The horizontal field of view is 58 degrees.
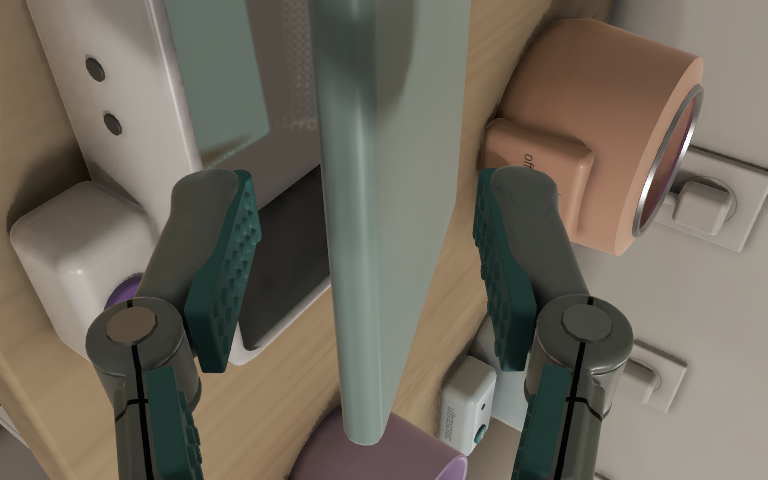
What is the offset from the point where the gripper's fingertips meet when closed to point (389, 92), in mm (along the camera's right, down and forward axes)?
(4, -27, 12)

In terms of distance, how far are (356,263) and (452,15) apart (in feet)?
0.269

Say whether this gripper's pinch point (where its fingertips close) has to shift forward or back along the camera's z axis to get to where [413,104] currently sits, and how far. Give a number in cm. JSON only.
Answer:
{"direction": "forward", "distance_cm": 3.7}

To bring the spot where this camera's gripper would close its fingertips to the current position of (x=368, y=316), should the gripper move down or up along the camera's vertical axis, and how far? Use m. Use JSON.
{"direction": "down", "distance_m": 0.019}

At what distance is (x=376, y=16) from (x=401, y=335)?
10.6cm

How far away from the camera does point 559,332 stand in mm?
92

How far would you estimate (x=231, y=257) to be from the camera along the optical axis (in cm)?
11.0

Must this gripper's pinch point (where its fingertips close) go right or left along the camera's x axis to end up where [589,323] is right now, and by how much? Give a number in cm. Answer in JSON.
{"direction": "right", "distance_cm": 3.1}

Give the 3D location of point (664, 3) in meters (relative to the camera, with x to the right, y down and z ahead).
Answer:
(0.220, -0.186, 0.542)

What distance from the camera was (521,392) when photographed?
1.912 ft

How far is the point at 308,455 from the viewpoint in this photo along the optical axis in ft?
1.291

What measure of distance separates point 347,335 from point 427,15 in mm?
76

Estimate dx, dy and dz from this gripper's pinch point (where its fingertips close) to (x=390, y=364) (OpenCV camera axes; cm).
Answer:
(0.5, 3.5, 6.8)

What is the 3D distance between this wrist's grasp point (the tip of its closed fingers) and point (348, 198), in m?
0.018

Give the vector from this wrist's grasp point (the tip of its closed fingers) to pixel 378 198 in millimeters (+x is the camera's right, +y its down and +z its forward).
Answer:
(2, -7, 20)

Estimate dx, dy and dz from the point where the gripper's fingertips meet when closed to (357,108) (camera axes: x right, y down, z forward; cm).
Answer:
(-0.1, -2.2, 0.2)

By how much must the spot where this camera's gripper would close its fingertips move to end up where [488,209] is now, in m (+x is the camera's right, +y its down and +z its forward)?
(0.021, -0.004, -0.005)

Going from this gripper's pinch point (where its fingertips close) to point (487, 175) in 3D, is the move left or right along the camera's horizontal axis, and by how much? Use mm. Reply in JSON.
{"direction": "right", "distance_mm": 21}

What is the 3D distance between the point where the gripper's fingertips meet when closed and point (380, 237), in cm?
2.7

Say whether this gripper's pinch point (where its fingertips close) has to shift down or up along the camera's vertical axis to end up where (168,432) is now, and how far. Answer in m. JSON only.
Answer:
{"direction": "down", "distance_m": 0.024}
